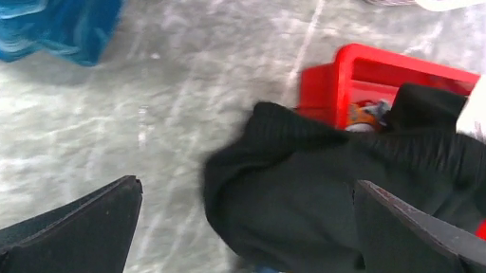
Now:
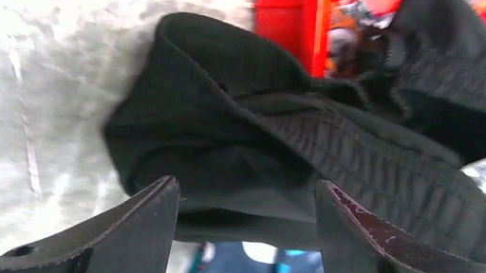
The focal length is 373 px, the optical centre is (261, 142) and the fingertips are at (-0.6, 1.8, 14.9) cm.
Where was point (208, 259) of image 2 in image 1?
out of view
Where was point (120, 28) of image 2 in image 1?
[204, 120]
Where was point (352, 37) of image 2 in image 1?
[373, 128]
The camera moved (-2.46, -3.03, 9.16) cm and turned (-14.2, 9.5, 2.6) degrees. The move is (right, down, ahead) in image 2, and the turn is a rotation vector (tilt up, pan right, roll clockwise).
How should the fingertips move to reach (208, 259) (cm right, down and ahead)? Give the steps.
In image 1: out of view, so can't triangulate
Depth: about 23.7 cm
Right of the camera = (x - centre x) * depth / focal length = (208 - 261) * 23.7 / 373 = -3.4 cm
Down from the camera = (y - centre y) * depth / focal length = (259 - 142) * 23.7 / 373 = 7.4 cm
Offset = (right, down, depth) - fingertips = (-3.4, 7.4, 23.7) - (-0.6, 1.8, 14.9) = (-2.8, 5.6, 8.8) cm
Between the fingers? no
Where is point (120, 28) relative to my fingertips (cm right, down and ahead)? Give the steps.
In image 1: (204, 120)
Lens distortion: small, but there's too little parallax to triangulate reliably
Depth: about 22.5 cm
Right of the camera = (x - centre x) * depth / focal length = (120 - 261) * 22.5 / 373 = -8.5 cm
Down from the camera = (y - centre y) * depth / focal length = (28 - 142) * 22.5 / 373 = -6.9 cm
Offset = (right, down, depth) - fingertips = (-8.5, -6.9, 22.5) - (-0.6, 1.8, 14.9) = (-7.9, -8.7, 7.6) cm
Between the fingers? no
